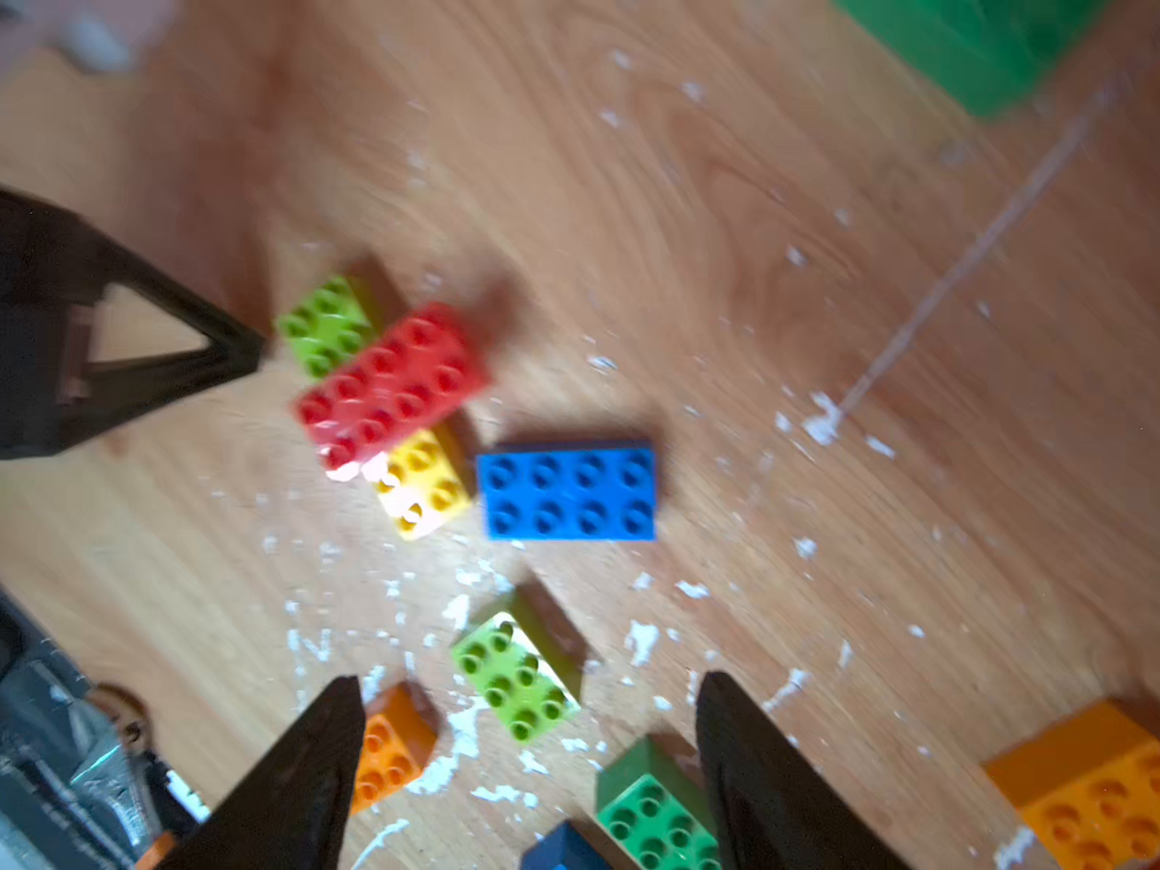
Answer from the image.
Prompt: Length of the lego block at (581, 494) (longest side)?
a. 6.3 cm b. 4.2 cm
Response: a.

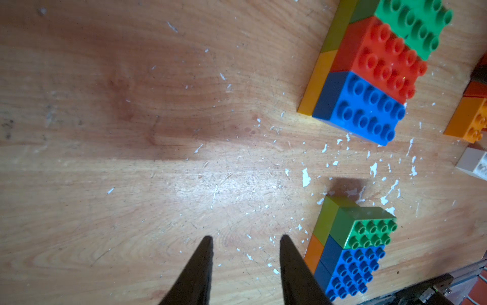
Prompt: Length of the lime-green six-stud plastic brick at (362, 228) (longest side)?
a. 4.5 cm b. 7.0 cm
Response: b.

